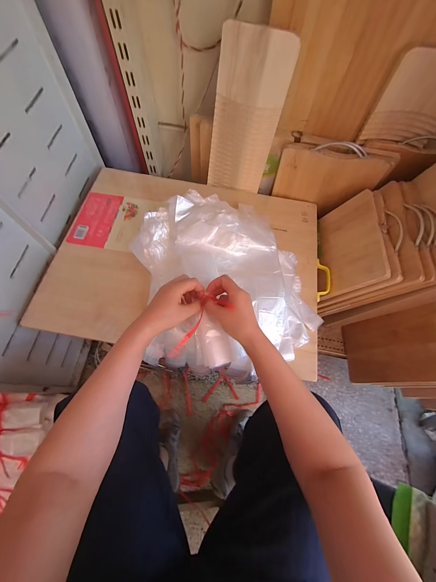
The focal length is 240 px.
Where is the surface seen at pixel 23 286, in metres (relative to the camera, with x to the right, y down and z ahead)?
(-0.455, -0.010, 0.556)

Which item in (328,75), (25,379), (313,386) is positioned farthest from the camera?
(313,386)

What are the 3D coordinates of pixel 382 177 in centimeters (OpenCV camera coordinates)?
(41.7, -28.8, 60.3)

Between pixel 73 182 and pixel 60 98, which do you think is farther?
pixel 73 182

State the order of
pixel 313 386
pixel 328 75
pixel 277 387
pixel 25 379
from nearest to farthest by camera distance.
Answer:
pixel 277 387 < pixel 328 75 < pixel 25 379 < pixel 313 386

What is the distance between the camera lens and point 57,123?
58.6 cm

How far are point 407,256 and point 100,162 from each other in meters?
0.903

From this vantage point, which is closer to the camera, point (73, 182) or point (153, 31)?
point (153, 31)

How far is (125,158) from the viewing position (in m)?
0.793

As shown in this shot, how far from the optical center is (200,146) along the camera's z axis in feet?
2.238

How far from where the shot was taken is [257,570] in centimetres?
34.9

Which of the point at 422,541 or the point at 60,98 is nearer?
the point at 422,541

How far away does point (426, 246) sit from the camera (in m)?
0.506

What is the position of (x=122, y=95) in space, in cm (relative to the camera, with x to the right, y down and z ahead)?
(-24.3, -49.8, 60.6)

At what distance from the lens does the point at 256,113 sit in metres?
0.565

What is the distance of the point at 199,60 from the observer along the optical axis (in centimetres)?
56.9

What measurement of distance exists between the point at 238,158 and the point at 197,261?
35.2 cm

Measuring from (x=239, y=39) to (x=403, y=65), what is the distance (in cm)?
33.1

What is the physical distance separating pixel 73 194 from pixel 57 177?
0.076 metres

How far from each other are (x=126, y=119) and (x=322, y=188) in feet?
1.904

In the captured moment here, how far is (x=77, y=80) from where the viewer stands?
598 mm

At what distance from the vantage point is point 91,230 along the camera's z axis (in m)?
0.636

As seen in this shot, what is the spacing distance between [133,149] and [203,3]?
14.97 inches
